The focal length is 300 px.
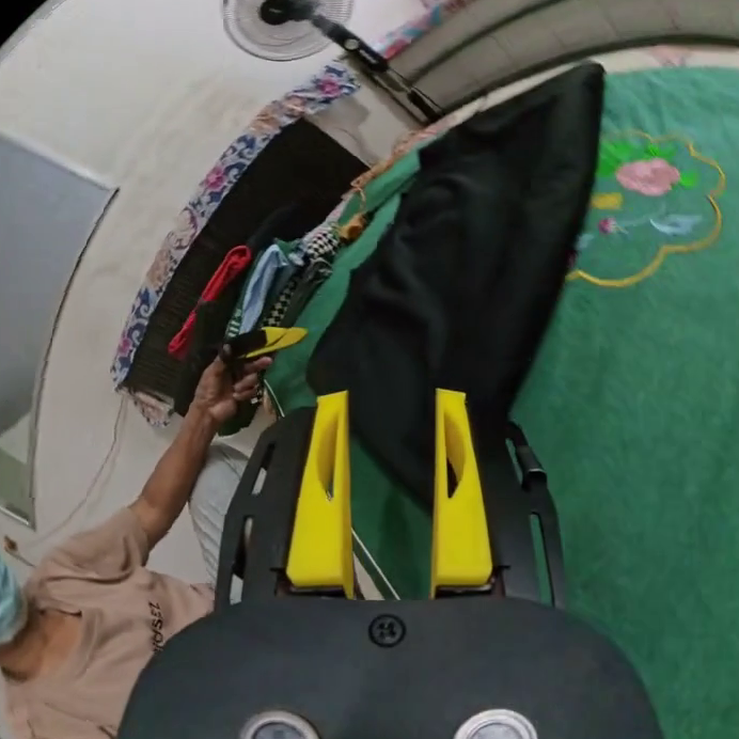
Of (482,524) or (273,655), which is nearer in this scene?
(273,655)

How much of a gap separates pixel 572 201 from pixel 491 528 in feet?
0.999

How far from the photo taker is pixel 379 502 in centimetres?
25.7

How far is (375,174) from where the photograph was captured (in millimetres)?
863

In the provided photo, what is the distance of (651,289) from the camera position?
0.151 m

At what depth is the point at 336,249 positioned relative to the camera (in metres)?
0.800

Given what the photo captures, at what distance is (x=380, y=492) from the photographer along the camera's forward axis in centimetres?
26.1

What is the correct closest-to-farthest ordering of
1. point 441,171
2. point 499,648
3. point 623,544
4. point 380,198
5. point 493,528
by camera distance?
point 499,648, point 493,528, point 623,544, point 441,171, point 380,198

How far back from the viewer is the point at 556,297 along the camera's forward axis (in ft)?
0.690

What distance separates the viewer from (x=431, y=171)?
485mm

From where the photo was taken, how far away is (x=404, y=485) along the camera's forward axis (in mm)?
241

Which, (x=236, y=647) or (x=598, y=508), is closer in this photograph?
(x=236, y=647)

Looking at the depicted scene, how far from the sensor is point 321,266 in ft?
2.465

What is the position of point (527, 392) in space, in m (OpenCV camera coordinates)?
(0.115, 0.015, 0.200)

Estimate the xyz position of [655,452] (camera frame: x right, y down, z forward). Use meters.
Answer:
(0.160, 0.042, 0.116)

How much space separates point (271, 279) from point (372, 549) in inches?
24.46

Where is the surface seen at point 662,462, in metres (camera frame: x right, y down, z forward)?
(0.161, 0.047, 0.110)

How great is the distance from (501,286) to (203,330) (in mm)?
695

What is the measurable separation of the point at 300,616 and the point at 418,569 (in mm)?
191

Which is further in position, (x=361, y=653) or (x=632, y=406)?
(x=632, y=406)

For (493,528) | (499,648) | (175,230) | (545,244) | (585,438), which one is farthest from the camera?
(175,230)

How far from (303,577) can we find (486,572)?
1.62 inches

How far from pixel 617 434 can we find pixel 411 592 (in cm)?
18.4
